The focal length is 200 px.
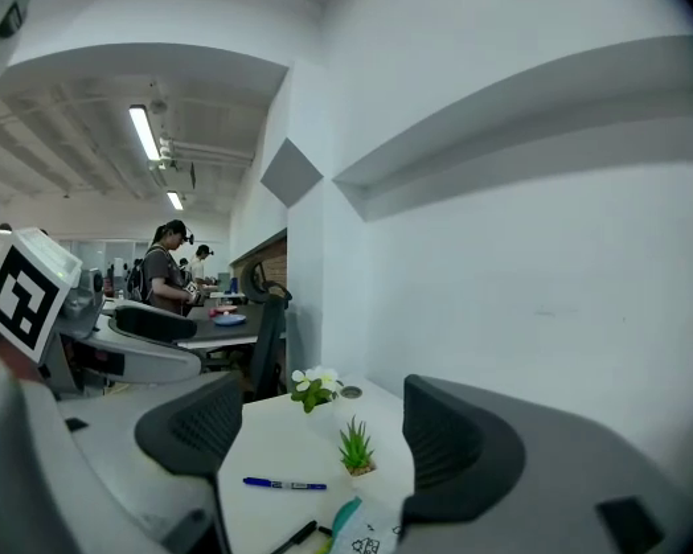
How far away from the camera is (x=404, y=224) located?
644 mm

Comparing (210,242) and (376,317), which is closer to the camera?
(376,317)

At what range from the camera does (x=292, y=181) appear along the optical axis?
80.6 cm

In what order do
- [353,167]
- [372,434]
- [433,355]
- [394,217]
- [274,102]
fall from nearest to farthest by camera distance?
[372,434], [433,355], [353,167], [394,217], [274,102]

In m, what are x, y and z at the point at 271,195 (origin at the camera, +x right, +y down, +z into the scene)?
(-0.617, -0.694, 1.530)

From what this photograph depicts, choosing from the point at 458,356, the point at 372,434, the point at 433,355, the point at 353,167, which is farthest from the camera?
the point at 353,167

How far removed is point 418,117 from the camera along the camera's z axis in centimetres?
39.1

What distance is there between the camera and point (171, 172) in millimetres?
2350

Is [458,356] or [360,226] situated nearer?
[458,356]

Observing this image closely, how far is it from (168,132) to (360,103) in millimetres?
3015

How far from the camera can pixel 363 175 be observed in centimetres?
67.7

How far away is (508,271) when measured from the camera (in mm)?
397

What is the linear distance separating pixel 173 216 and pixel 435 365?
5571 millimetres

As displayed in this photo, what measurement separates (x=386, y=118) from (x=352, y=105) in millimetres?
226

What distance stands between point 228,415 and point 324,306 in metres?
0.634

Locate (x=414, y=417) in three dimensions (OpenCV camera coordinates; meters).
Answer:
(0.030, 0.059, 0.073)

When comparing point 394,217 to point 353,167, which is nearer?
point 353,167

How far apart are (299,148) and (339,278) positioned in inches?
19.60

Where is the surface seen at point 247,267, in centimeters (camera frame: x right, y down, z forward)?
(-34.1, -3.3, 64.1)

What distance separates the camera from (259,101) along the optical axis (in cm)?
166.4

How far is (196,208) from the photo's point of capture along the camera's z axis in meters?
3.718

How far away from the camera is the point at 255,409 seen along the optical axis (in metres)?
0.436

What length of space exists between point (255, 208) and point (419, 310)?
2.088m
